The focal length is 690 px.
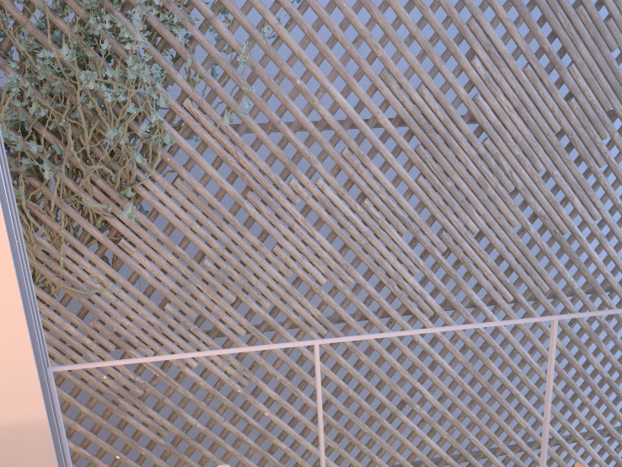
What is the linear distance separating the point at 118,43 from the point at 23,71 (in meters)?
0.35

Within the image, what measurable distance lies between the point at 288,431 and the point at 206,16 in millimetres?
1600

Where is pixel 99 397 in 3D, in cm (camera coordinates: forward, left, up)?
(288, 88, -63)

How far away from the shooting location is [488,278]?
347 centimetres

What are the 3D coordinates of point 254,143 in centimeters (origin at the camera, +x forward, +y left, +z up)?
(317, 23, 33)

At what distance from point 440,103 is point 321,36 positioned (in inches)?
52.5

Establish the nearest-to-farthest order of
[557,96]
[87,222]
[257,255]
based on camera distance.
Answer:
[87,222] → [257,255] → [557,96]

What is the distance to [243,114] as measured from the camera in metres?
2.97

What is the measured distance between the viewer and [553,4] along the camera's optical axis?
139 inches

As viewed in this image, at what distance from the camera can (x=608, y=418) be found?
16.3 ft

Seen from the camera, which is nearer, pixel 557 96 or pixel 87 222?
pixel 87 222

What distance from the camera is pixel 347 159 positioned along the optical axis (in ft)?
10.6

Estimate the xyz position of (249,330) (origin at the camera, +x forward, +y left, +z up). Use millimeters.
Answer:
(3093, 263, -390)

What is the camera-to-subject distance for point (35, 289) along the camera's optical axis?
111 inches

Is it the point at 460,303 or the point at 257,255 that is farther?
the point at 460,303

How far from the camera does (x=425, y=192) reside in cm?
337

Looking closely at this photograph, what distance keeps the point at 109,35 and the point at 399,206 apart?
50.5 inches

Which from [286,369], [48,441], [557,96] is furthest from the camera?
[286,369]

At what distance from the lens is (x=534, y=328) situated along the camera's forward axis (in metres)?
3.62

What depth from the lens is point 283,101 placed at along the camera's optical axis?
315cm

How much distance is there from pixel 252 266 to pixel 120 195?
0.58 metres

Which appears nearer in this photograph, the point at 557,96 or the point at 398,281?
the point at 398,281

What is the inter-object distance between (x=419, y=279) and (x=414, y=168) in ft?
2.06
